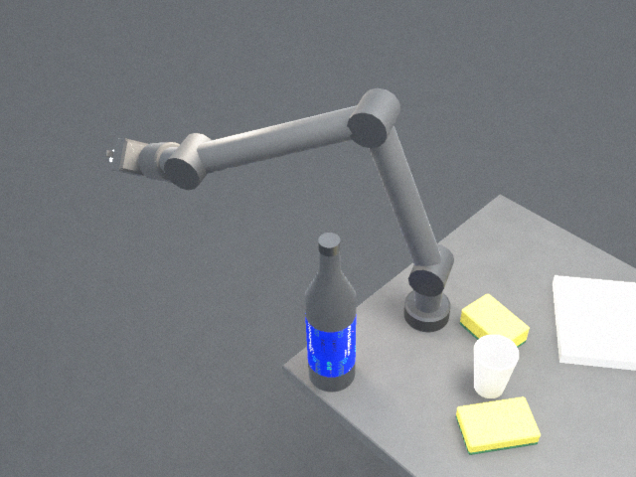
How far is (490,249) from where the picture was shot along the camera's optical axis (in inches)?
57.11

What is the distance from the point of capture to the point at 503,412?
45.88 inches

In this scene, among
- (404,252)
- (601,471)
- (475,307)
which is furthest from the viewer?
(404,252)

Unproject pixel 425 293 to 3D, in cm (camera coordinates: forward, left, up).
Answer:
(125.2, -17.5, -8.9)

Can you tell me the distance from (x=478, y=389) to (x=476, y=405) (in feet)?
0.136

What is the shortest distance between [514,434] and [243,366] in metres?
1.111

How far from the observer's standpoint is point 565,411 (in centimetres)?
119.3

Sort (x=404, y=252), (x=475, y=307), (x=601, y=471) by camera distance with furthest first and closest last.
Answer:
1. (x=404, y=252)
2. (x=475, y=307)
3. (x=601, y=471)

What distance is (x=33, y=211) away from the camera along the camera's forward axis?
8.593 ft

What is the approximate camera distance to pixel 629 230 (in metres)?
2.482

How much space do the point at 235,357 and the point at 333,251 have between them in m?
1.180

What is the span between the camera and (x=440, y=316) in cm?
129.2

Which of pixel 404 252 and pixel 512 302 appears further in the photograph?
pixel 404 252

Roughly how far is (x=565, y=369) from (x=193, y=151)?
2.253 ft

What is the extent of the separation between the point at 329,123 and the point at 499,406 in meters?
0.499

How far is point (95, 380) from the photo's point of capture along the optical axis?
2109 mm

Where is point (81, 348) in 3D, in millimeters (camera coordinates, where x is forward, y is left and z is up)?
(2189, 671, -312)

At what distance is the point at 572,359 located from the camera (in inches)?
49.19

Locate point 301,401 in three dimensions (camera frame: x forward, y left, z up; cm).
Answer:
(204.2, 4.4, -43.3)

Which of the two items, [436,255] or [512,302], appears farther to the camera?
[512,302]

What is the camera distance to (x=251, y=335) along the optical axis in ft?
7.245

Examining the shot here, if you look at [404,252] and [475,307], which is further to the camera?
[404,252]

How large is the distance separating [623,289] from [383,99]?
1.916ft
